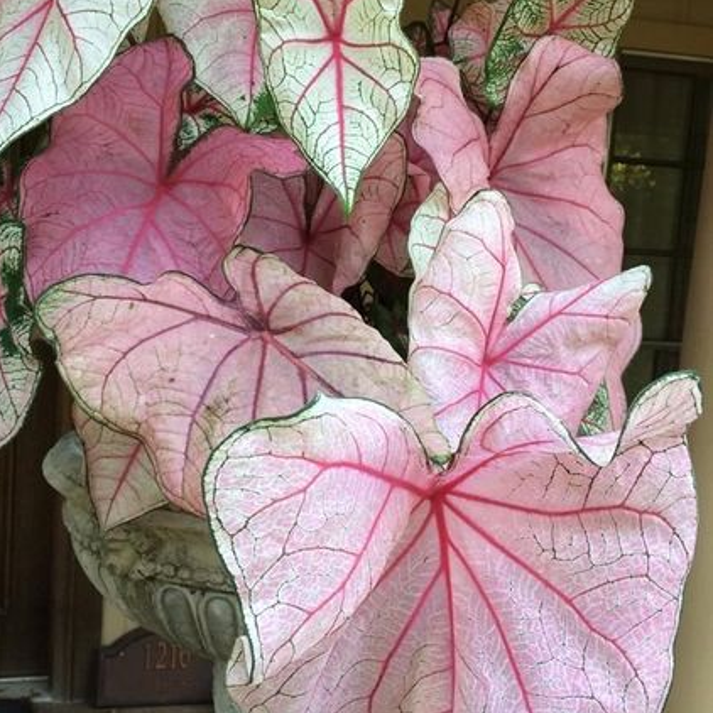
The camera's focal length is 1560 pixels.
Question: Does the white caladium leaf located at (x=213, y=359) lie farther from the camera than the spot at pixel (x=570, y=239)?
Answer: No.

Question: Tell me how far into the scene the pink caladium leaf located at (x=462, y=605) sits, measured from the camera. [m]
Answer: 1.178

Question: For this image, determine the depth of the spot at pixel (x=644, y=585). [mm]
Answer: 1130

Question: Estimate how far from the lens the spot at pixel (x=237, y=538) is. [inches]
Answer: 40.7

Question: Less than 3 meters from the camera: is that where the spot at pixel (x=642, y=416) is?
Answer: Yes.

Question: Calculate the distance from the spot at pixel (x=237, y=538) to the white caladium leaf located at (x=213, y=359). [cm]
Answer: 22.7

